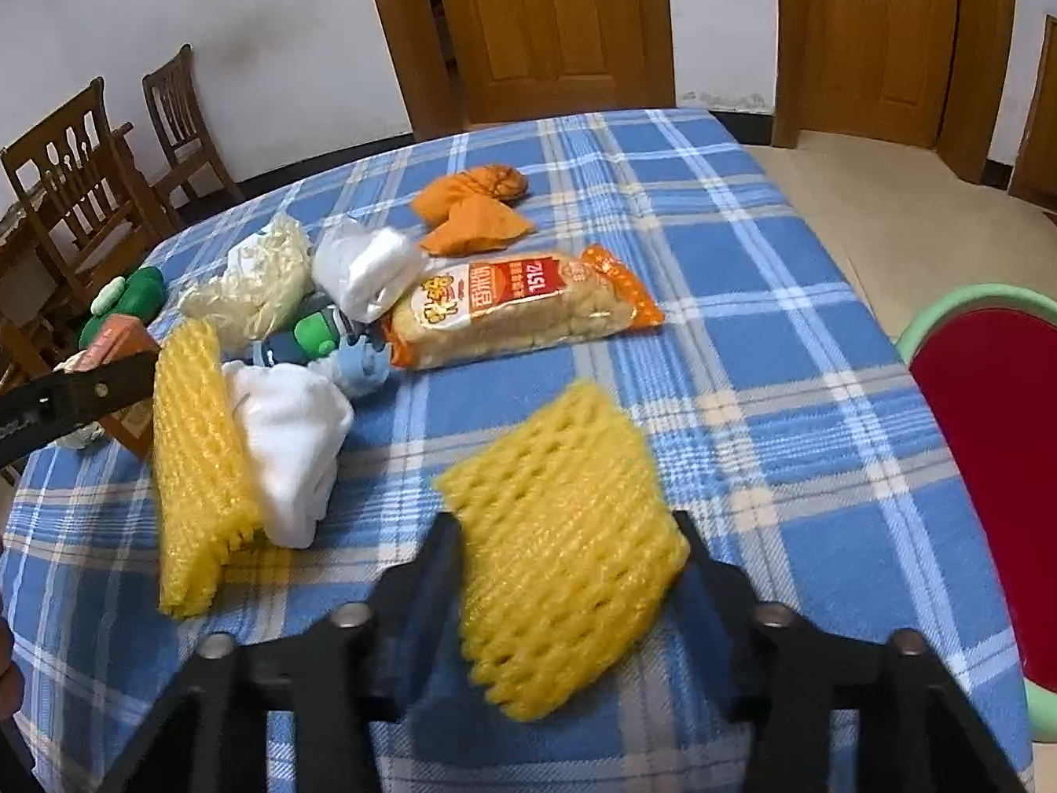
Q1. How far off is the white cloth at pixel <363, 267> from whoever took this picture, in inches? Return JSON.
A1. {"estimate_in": 6.3}

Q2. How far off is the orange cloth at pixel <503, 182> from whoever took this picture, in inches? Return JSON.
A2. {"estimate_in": 9.3}

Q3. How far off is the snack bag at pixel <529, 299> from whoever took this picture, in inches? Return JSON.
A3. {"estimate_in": 6.5}

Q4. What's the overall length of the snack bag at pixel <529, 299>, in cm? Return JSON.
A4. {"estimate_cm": 9.8}

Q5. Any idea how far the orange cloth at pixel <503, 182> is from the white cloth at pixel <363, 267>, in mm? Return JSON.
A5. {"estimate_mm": 110}

